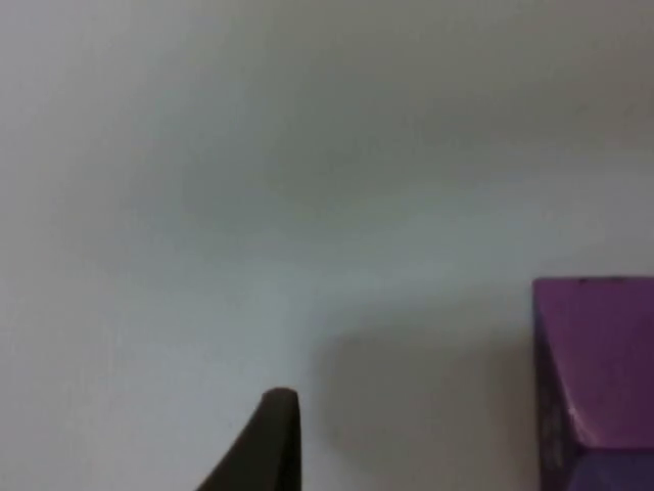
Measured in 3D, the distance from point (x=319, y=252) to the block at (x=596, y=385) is 60 mm.
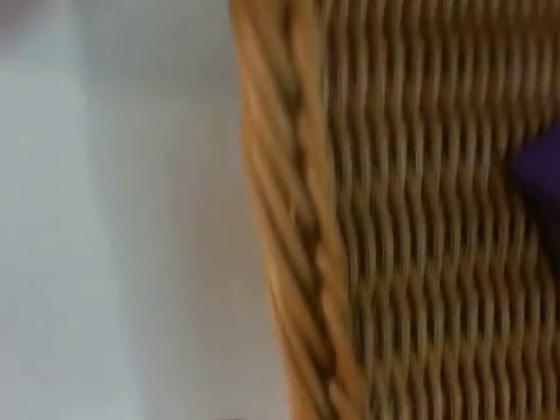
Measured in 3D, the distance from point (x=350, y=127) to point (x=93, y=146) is 78 mm.
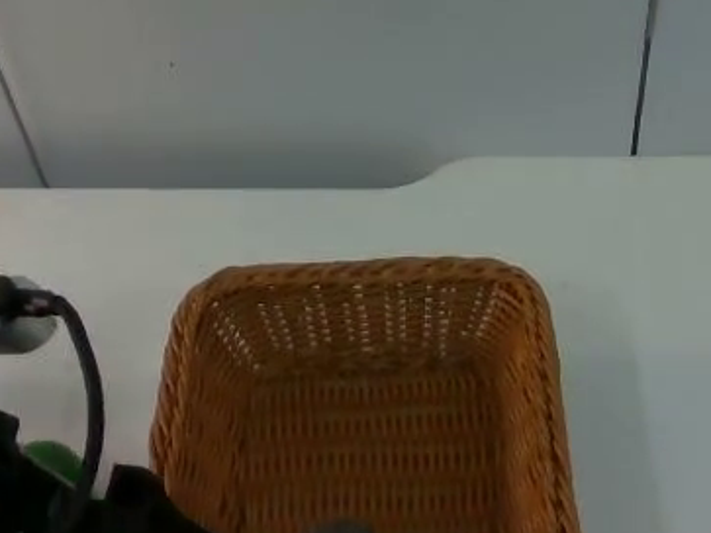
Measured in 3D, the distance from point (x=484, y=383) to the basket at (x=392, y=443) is 62 mm.
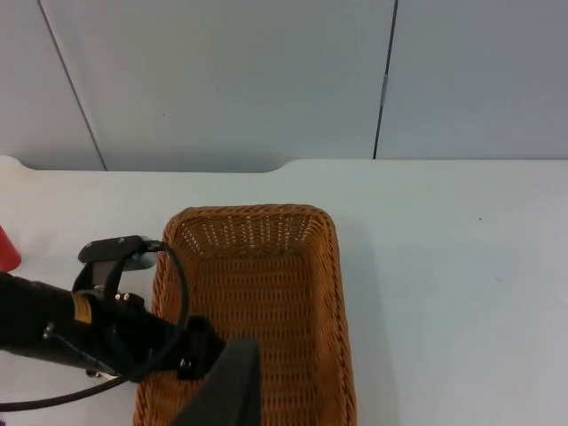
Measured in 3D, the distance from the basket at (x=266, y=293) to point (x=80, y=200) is 307 mm.
